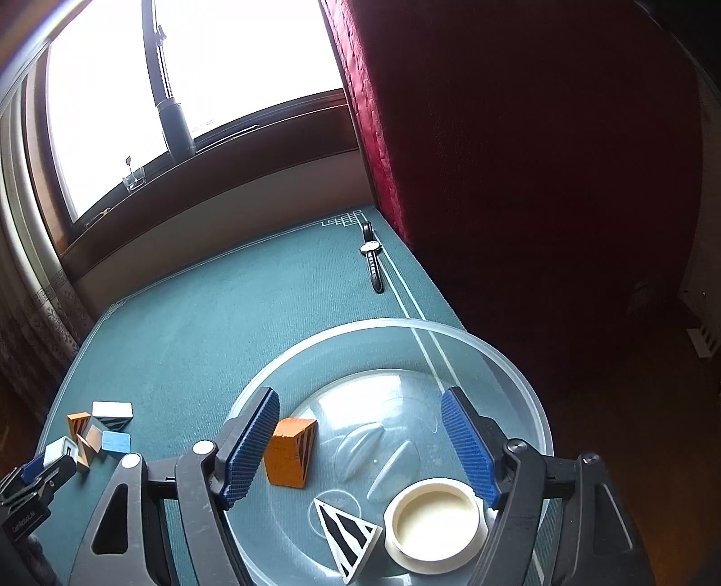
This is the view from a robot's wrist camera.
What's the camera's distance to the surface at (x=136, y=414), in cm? 24.7 cm
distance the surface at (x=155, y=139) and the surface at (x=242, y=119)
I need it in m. 0.265 m
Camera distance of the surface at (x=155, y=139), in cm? 48.6 cm
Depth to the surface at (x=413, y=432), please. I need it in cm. 19.0 cm
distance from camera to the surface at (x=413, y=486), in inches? 5.4 in
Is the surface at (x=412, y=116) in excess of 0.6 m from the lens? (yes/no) no
